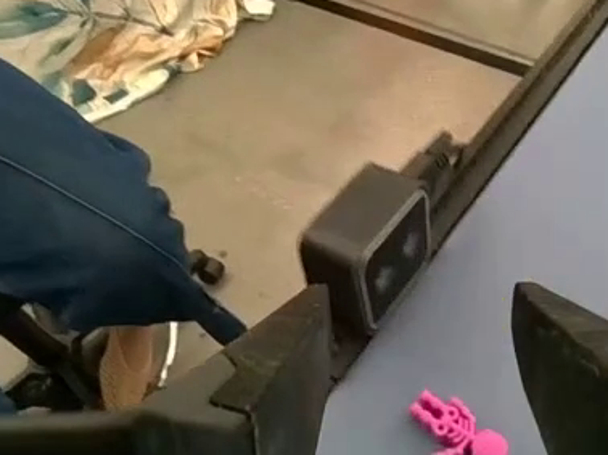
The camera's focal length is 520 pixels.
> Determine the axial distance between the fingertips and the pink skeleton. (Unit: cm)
4.7 cm.
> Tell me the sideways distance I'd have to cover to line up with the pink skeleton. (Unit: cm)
1.4 cm to the right.
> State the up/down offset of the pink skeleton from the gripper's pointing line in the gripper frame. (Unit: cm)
6.6 cm down.
